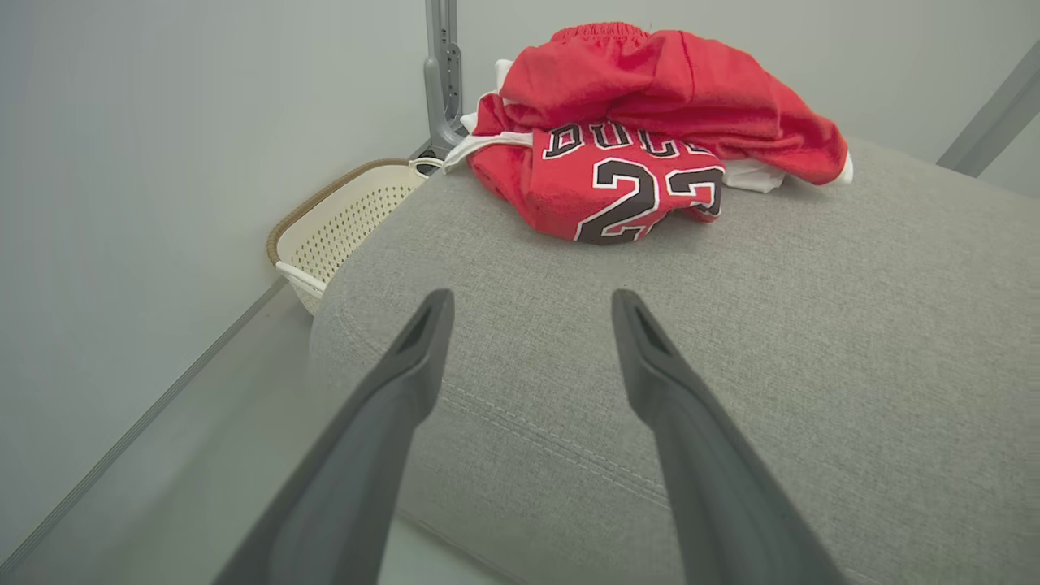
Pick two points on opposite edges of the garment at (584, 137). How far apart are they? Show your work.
Actual span ≈ 24.3 cm
Edge pixels: (471, 166), (788, 87)
Span in pixels = sqrt((788 - 471)^2 + (166 - 87)^2) = 327 px
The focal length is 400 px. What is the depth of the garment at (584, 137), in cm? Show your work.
Distance = focal length * actual span / span in pixels = 400 * 24.3 / 327 = 29.7 cm
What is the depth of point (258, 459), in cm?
49.2
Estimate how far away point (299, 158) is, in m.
0.558
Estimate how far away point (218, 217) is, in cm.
46.2
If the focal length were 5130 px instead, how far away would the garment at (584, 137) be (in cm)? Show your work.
Distance = focal length * actual span / span in pixels = 5130 * 24.3 / 327 = 381.2 cm
